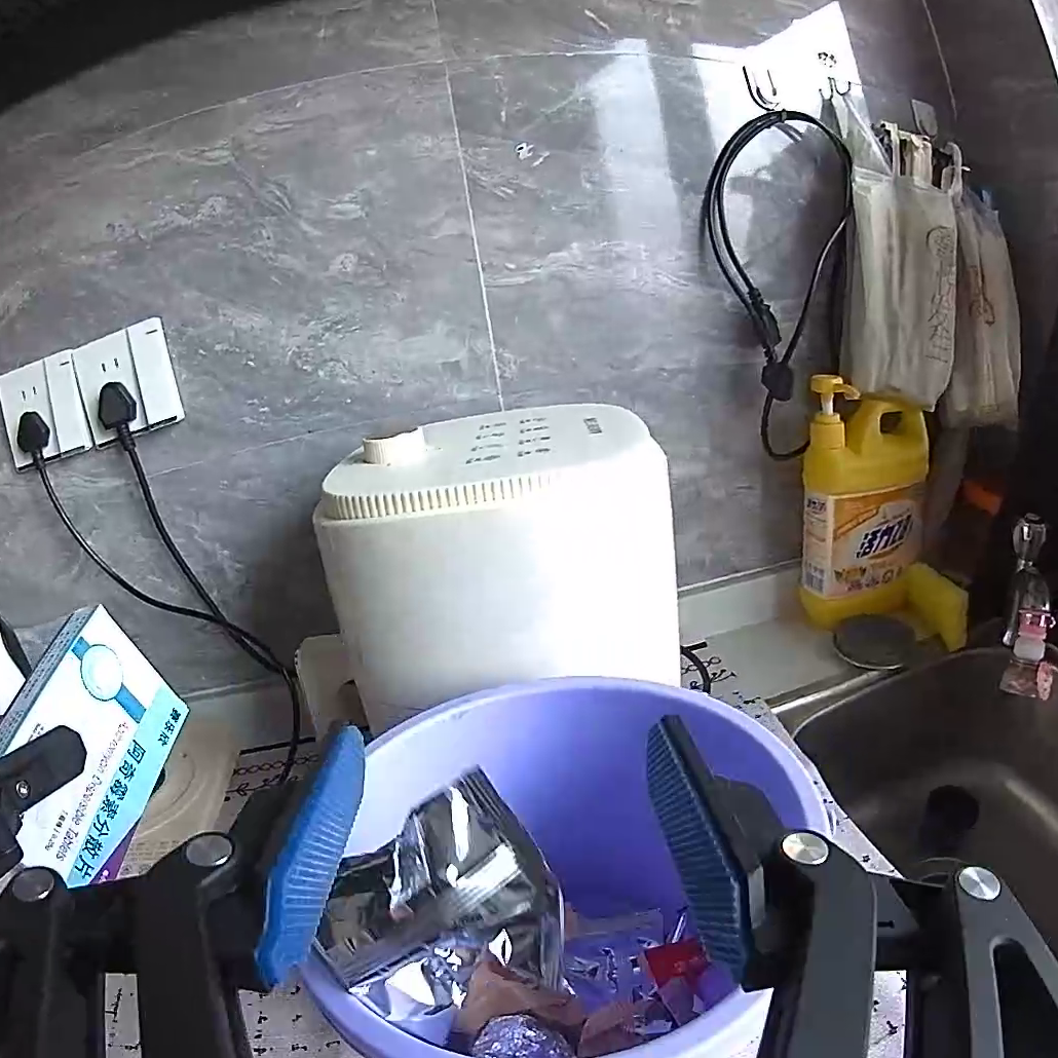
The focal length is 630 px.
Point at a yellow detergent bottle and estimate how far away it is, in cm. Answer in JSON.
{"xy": [862, 475], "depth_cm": 49.9}
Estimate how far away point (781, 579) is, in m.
0.60
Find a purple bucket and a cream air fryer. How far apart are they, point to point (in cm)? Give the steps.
Purple bucket: at (560, 748), depth ≈ 29.3 cm
Cream air fryer: at (497, 549), depth ≈ 29.7 cm
Gap in the image plane ≈ 10.0 cm
Depth gap = 29.7 - 29.3 = 0.4 cm
Straight-line distance = sqrt(gap in the image plane^2 + depth gap^2) = sqrt(10.0^2 + 0.4^2) = 10.0 cm
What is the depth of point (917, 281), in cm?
43.8
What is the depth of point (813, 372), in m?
0.52
